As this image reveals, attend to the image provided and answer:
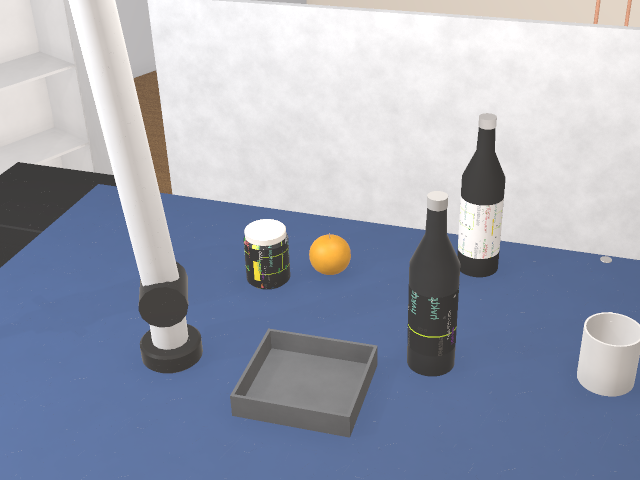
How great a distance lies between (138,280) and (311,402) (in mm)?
480

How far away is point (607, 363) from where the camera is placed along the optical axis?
1331 millimetres

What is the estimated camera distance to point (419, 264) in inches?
52.15

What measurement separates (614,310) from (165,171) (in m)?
2.356

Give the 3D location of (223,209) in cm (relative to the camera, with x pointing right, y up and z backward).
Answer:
(-20.4, 6.4, -189.8)

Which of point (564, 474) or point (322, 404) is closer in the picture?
point (564, 474)

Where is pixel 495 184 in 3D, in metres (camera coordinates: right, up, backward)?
(0.303, 0.096, -1.554)

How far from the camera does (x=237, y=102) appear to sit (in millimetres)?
2191

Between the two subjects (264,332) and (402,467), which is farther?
(264,332)

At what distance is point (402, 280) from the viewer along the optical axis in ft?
5.402

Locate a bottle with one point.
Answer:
(433,295)

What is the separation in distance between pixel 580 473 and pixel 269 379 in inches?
19.01

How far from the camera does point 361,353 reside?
4.695 feet

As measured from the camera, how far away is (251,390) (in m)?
1.391

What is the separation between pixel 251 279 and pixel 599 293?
620mm

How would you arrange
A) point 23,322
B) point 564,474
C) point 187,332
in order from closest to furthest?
point 564,474 → point 187,332 → point 23,322

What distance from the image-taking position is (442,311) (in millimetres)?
1348

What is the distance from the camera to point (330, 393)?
1380 mm
